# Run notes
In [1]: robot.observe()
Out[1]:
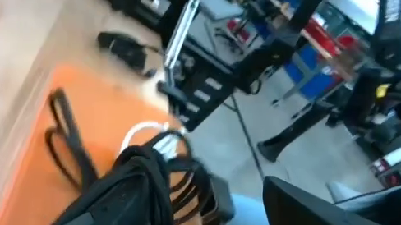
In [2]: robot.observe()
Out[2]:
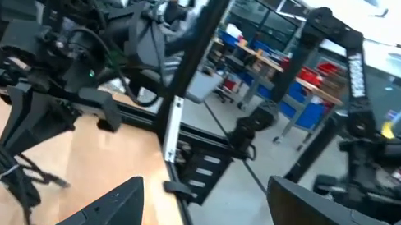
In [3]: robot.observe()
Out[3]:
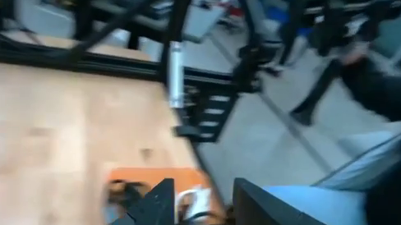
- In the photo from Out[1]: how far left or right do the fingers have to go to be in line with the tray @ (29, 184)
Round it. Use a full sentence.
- The horizontal offset in the image from the tool tip to the tray @ (29, 184) is 0.13 metres left.
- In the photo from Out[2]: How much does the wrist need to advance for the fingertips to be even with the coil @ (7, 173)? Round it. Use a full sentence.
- In the gripper's forward direction, the gap from the tips to the coil @ (7, 173) measures 0.12 metres.
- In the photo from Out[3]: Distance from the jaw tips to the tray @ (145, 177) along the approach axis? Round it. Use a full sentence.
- The forward offset of the tray @ (145, 177) from the gripper's fingertips along the approach axis is 0.19 metres.
